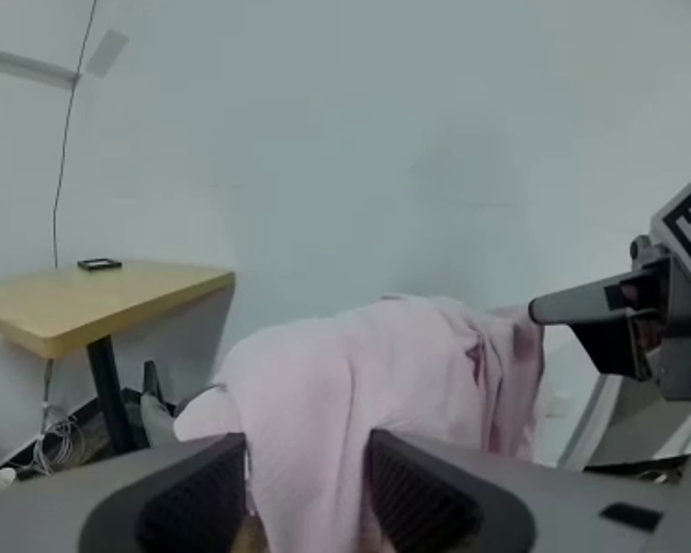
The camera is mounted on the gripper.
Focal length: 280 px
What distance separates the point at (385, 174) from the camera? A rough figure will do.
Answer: ~745 mm.
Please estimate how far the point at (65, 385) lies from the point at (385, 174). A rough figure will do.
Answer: ~1625 mm.
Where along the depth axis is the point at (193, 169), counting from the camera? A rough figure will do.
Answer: ~781 mm.
